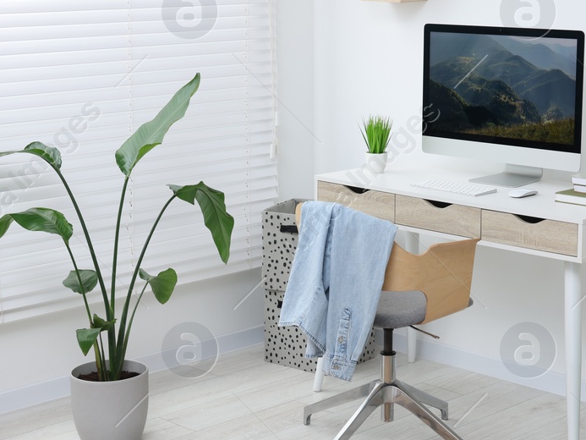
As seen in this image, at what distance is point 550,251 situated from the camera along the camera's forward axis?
11.6 ft

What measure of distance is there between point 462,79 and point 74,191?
148cm

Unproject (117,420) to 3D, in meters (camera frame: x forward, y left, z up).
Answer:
(3.74, 0.57, -0.65)

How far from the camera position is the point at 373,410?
12.4ft

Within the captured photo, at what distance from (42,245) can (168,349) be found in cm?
75

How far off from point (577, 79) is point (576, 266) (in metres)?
0.64

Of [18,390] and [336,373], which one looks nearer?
[336,373]

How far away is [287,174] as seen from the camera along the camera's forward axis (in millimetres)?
4971

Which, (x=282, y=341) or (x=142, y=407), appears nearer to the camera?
(x=142, y=407)

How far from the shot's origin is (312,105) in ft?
16.5

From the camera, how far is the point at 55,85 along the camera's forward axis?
412 centimetres

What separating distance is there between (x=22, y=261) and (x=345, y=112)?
5.11 feet

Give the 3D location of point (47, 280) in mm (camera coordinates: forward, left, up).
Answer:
(4174, 883, -217)

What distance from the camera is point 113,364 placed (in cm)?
380

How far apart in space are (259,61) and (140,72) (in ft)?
2.03

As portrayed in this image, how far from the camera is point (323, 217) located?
349 cm

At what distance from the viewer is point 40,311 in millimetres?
4164

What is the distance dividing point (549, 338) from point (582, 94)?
102 centimetres

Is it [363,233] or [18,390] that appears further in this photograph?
[18,390]

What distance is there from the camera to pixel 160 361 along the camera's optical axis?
15.1 feet

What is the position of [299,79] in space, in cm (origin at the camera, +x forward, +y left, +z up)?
(495, -3, 61)
